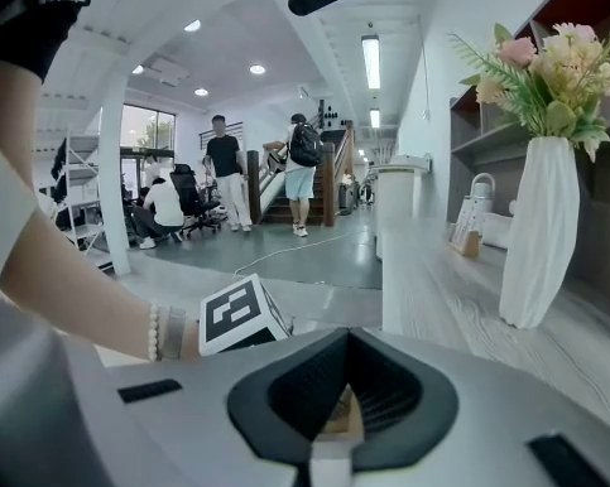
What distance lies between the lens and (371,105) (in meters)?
3.54

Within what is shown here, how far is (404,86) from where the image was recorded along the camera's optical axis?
248.5 centimetres

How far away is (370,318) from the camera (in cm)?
109.0

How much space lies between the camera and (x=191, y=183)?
2788 millimetres

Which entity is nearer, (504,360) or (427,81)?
(504,360)

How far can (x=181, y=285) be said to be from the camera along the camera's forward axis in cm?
154.4

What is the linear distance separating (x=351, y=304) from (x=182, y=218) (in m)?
2.36

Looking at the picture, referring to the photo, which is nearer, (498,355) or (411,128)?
(498,355)

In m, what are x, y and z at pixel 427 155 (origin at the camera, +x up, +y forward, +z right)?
(0.795, 1.362, 1.063)

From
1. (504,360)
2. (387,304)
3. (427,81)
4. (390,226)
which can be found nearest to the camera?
(504,360)

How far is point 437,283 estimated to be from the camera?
0.25 metres

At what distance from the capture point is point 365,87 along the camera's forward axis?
283.2cm

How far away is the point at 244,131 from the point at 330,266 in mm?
2948

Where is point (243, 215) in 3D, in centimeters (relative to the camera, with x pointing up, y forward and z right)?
(41.1, 283.0, -92.1)

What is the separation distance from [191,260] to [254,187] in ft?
6.16

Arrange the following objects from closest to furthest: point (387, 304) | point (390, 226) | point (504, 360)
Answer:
1. point (504, 360)
2. point (387, 304)
3. point (390, 226)

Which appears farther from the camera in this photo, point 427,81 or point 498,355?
point 427,81

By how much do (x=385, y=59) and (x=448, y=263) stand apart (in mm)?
3292

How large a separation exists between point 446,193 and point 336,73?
2.72 m

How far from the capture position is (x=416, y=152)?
6.339ft

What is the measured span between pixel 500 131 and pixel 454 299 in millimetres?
510

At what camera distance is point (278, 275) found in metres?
1.40

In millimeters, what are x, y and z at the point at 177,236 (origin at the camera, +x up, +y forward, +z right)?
(80, 2511, -1769)
